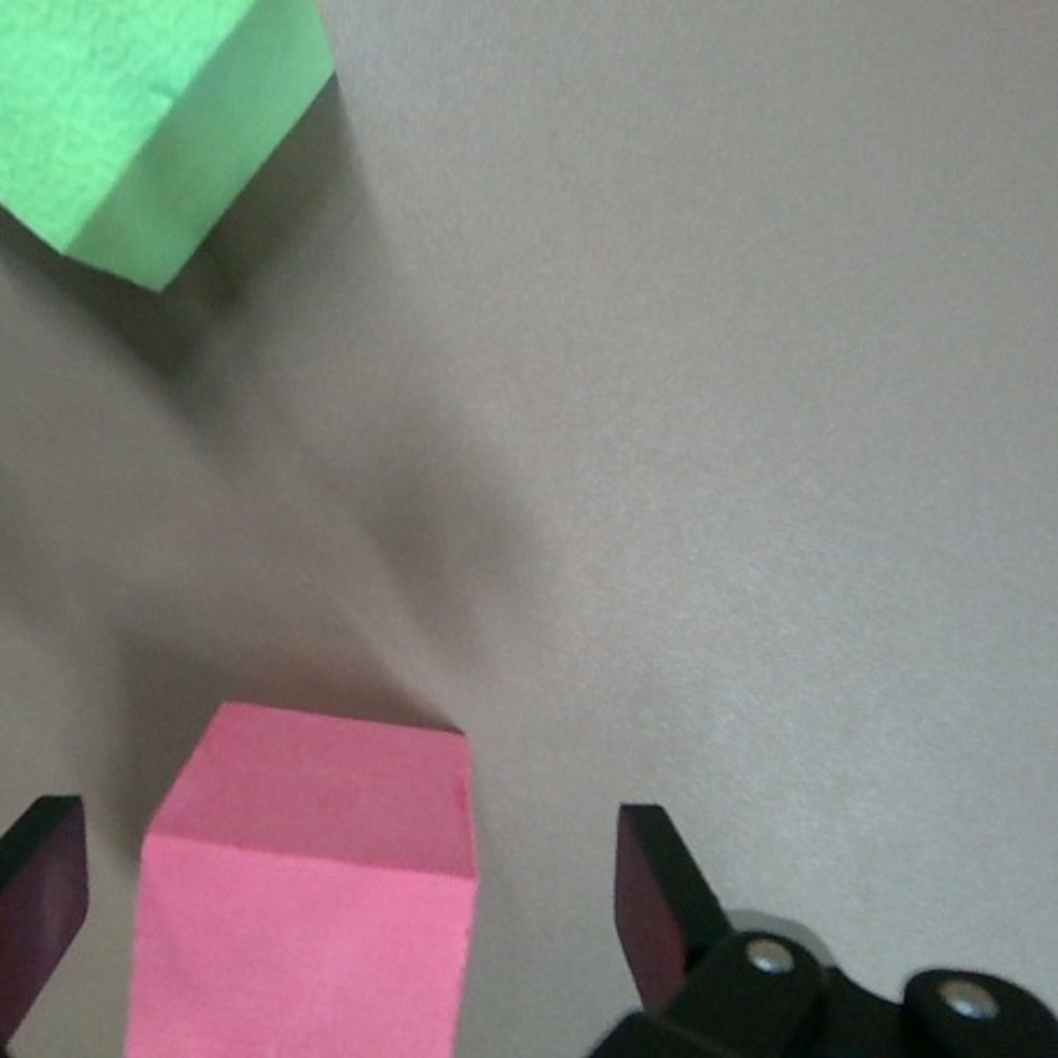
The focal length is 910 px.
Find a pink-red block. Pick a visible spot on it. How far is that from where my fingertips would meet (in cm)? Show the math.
Where the fingertips would meet: pixel (353, 850), depth ~ 16.4 cm
Pink-red block: pixel (313, 884), depth ~ 14.9 cm
Ahead = object depth - fingertip depth = 14.9 - 16.4 = -1.5 cm
Right of the fingertips ~ -0.6 cm
Down from the fingertips ~ 0.0 cm
Distance = sqrt(ahead**2 + right**2 + down**2) = sqrt((-1.5)**2 + (-0.6)**2 + 0.0**2) = 1.6 cm
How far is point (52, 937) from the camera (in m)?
0.14
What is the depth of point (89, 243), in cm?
14.7
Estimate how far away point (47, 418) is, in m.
0.20
